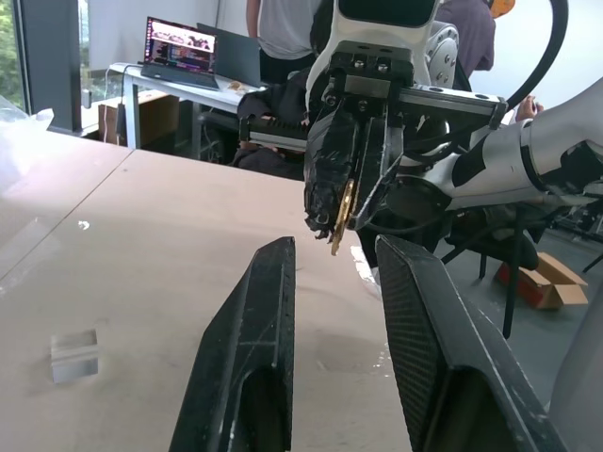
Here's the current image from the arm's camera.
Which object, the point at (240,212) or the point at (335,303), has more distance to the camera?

point at (240,212)

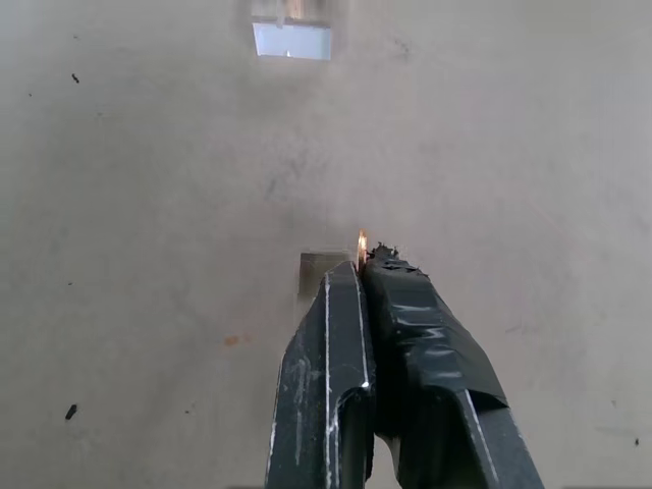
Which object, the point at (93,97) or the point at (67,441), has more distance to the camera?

point at (93,97)

